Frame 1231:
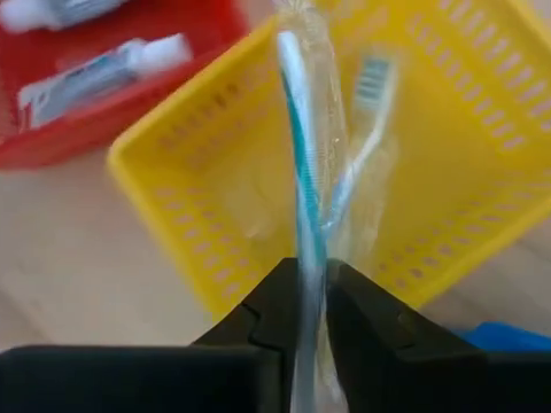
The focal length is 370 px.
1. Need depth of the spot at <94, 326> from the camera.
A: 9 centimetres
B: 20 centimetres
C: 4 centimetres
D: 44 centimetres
B: 20 centimetres
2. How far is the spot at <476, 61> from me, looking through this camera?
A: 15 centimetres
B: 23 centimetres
A: 15 centimetres
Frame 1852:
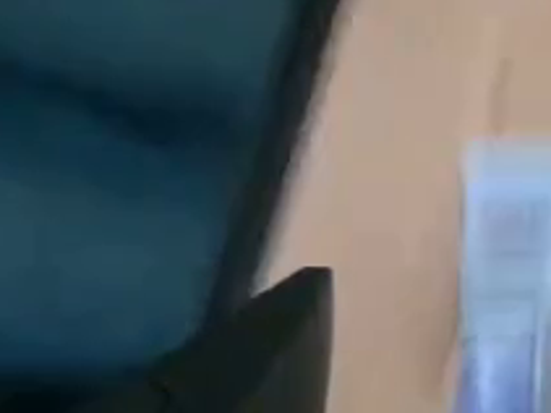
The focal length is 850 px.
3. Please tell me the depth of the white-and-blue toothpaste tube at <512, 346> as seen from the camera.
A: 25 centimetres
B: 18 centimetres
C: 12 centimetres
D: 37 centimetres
B: 18 centimetres
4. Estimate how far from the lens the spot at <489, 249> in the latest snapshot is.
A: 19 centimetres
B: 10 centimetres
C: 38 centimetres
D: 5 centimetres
A: 19 centimetres
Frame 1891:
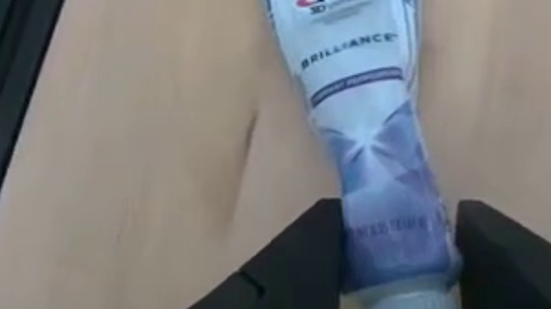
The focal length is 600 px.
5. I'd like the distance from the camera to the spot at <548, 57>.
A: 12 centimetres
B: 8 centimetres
A: 12 centimetres
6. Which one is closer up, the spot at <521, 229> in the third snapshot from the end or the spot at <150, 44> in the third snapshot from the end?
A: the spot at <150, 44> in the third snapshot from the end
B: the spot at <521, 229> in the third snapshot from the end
B: the spot at <521, 229> in the third snapshot from the end
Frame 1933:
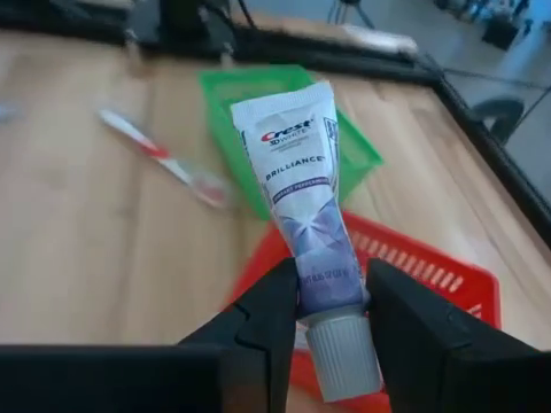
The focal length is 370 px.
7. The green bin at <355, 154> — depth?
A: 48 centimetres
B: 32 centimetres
B: 32 centimetres
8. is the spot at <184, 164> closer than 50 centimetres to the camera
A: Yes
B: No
A: Yes
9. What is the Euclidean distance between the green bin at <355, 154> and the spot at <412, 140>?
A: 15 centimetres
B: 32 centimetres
A: 15 centimetres
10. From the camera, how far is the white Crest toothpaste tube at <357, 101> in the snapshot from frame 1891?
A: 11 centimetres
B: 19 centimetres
A: 11 centimetres
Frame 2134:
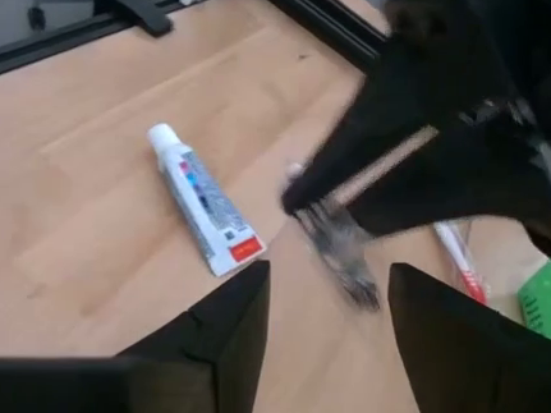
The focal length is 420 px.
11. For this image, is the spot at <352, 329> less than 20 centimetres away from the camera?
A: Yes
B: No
B: No
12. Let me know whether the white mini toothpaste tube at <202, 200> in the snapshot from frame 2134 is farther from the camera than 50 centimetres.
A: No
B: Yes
A: No
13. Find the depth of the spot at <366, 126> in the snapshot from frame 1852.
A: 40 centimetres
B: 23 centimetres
B: 23 centimetres
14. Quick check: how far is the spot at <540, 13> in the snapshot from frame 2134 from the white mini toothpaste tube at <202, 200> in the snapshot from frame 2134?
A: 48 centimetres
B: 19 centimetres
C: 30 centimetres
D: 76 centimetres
B: 19 centimetres
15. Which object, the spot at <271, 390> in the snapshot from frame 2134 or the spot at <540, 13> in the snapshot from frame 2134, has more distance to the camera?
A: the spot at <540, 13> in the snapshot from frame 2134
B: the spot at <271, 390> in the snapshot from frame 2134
B: the spot at <271, 390> in the snapshot from frame 2134
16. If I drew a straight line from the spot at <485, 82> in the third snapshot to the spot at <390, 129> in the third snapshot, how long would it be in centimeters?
3 centimetres
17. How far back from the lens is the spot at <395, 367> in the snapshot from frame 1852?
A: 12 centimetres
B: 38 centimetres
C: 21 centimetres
C: 21 centimetres
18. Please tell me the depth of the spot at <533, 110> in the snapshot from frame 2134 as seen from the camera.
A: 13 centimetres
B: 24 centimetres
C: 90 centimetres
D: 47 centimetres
A: 13 centimetres
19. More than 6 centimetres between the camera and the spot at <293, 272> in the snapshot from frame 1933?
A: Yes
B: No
A: Yes
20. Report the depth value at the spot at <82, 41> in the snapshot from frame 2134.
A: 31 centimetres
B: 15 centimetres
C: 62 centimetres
A: 31 centimetres
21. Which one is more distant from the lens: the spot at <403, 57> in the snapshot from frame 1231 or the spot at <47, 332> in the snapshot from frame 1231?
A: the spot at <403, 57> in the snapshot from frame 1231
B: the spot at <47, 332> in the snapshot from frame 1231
B: the spot at <47, 332> in the snapshot from frame 1231
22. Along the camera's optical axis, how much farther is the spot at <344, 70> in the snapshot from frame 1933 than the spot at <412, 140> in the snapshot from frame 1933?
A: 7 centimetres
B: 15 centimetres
A: 7 centimetres
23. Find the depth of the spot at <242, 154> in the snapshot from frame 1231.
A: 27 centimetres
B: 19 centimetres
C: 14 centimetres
B: 19 centimetres
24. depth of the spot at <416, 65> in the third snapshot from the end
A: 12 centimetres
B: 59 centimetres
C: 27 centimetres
A: 12 centimetres
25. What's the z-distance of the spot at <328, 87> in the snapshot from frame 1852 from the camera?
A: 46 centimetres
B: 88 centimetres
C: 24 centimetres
C: 24 centimetres
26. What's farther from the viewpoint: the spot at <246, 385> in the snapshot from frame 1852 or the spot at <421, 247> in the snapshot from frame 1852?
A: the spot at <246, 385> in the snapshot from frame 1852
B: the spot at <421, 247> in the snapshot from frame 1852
B: the spot at <421, 247> in the snapshot from frame 1852
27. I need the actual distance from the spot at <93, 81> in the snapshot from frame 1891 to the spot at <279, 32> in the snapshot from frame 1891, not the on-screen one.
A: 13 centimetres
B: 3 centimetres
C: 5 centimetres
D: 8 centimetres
C: 5 centimetres
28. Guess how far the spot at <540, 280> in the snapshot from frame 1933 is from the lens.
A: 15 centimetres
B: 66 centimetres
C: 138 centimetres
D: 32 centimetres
D: 32 centimetres
